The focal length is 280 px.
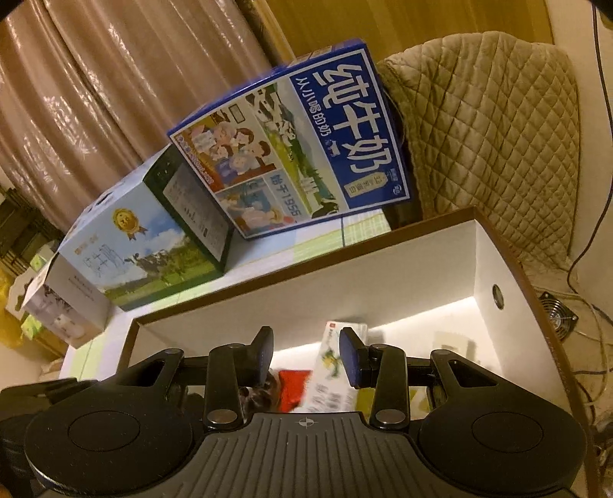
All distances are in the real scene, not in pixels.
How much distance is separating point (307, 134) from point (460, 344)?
28.5 cm

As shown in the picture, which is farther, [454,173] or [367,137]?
[454,173]

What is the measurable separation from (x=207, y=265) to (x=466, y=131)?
1.464 feet

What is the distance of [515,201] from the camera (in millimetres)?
422

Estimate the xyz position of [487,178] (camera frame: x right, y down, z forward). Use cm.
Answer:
(29.8, -14.3, 38.7)

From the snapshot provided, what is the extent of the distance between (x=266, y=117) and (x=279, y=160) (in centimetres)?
6.3

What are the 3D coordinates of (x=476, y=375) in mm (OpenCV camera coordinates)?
(50, 32, 70)

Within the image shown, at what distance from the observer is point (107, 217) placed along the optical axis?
347 mm

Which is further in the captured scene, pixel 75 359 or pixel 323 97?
pixel 75 359

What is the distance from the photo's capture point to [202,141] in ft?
1.114

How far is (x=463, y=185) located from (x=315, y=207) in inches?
9.38

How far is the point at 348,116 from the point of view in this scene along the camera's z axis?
11.80 inches

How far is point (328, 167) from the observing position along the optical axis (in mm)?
357

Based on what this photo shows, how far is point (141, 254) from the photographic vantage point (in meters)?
0.403

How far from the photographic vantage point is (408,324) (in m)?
0.267

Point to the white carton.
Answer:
[333, 364]

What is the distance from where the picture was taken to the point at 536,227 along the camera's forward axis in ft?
1.488

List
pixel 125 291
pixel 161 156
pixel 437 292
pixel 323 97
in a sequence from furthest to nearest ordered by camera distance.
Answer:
pixel 125 291 → pixel 161 156 → pixel 323 97 → pixel 437 292

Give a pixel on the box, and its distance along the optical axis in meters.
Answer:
[344, 294], 0.238 meters
